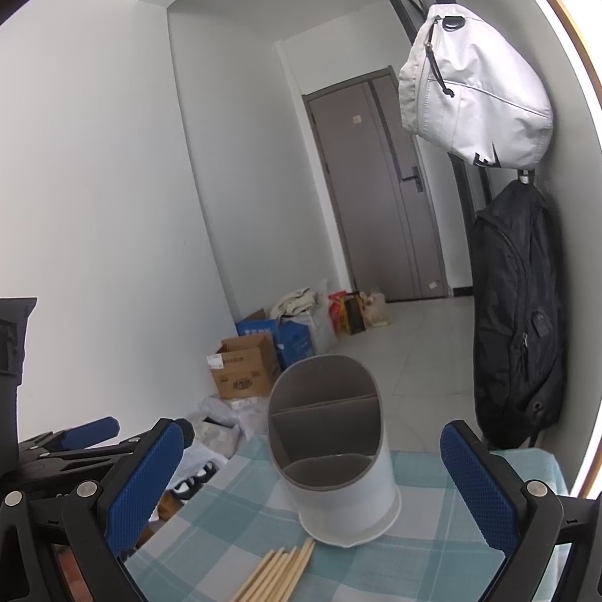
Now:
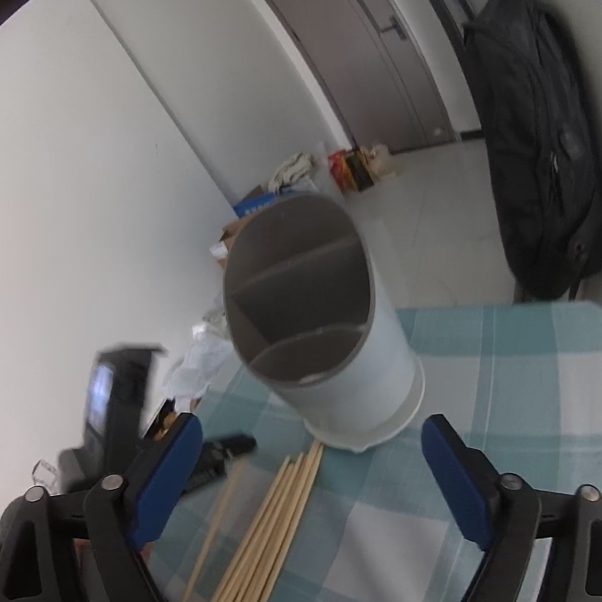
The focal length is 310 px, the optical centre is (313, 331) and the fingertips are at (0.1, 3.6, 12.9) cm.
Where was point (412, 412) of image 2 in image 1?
[389, 524]
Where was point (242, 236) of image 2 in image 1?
[287, 376]
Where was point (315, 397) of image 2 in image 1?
[323, 501]
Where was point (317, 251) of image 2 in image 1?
[345, 400]
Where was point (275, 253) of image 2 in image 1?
[311, 394]
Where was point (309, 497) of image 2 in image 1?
[300, 579]
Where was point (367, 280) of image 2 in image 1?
[379, 426]
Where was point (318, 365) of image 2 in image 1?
[334, 479]
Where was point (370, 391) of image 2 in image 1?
[363, 503]
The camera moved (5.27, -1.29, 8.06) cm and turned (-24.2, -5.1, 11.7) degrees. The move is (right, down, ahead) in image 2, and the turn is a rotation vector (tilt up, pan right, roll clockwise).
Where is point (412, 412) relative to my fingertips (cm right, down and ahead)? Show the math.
In image 1: (389, 524)
Lens distortion: too large to triangulate
Depth ≈ 22.9 cm
Right of the camera ≈ 7.8 cm
Down from the camera ≈ 6.4 cm
From the fingertips = (right, down, depth) − fingertips = (7.8, 6.4, 22.9) − (0.1, 3.6, 12.9) = (7.7, 2.8, 10.0) cm
Is that point where the fingertips would close? no
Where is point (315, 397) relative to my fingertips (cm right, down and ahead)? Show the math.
In image 1: (323, 501)
Lens distortion: too large to triangulate
Depth ≈ 18.9 cm
Right of the camera = (x − centre x) × depth ÷ focal length = (315 − 313) × 18.9 ÷ 310 = 0.1 cm
Down from the camera = (y − centre y) × depth ÷ focal length = (397 − 331) × 18.9 ÷ 310 = 4.0 cm
From the fingertips = (right, down, depth) − fingertips = (0.1, 4.0, 18.9) − (0.1, 3.6, 12.9) = (0.0, 0.4, 6.0) cm
Is that point where the fingertips would close? no
